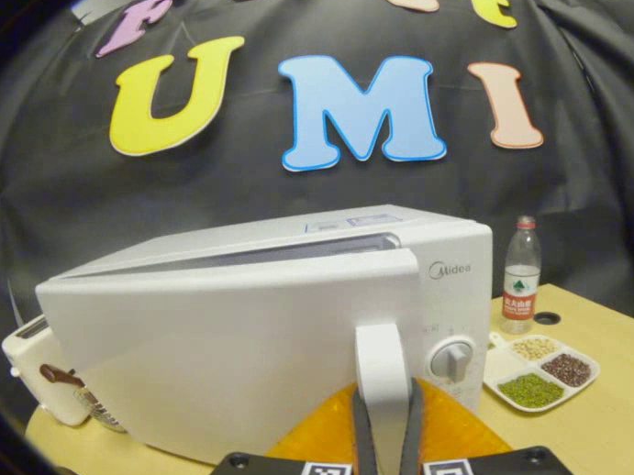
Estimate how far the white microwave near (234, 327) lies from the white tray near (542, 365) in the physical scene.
Around 418 millimeters
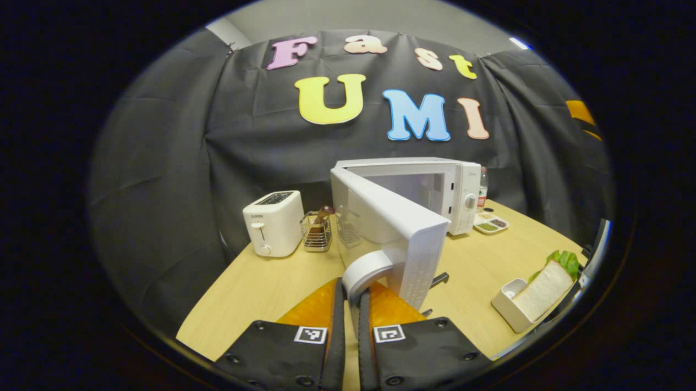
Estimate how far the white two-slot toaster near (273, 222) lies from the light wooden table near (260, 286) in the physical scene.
Around 198 millimeters
